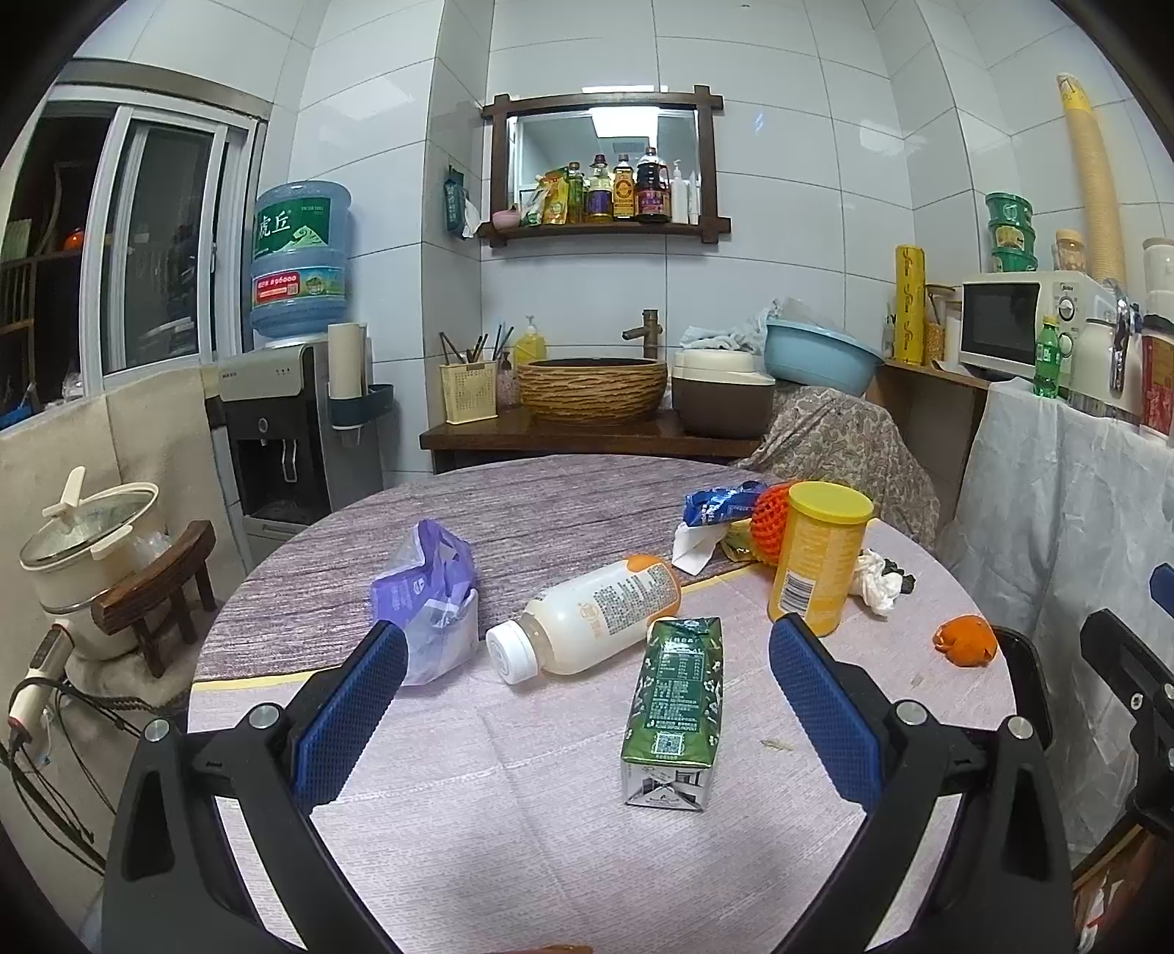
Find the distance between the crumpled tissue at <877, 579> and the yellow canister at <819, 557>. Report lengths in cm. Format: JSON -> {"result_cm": 10.0}
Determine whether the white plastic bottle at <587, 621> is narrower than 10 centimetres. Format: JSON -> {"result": true}
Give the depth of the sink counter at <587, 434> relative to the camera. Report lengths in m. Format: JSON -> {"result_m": 0.979}
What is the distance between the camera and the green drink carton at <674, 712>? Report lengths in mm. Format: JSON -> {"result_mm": 201}
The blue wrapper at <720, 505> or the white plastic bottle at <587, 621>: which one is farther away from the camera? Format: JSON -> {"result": "blue wrapper"}
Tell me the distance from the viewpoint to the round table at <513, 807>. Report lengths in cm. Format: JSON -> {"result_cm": 19.3}
